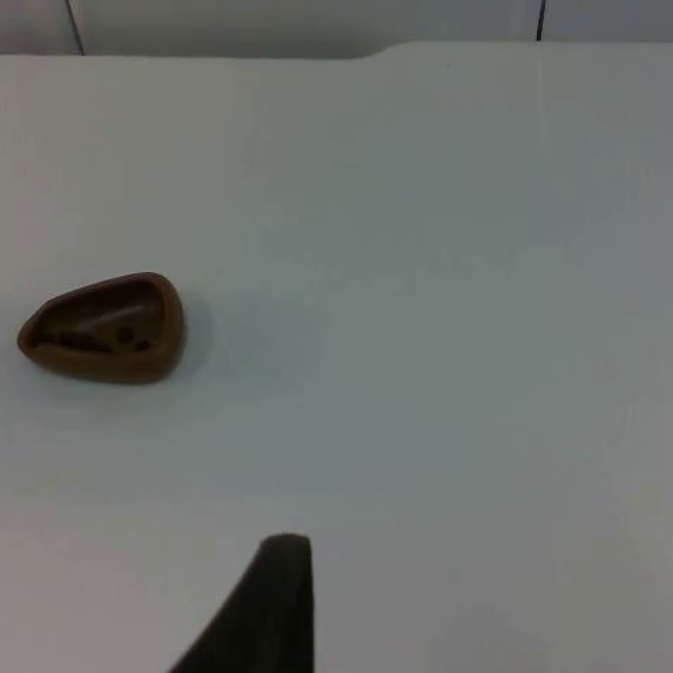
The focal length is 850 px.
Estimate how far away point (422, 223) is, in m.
0.57
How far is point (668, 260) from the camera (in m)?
0.54
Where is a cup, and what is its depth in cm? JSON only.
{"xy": [104, 327], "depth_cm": 50.8}
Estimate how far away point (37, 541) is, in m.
0.43
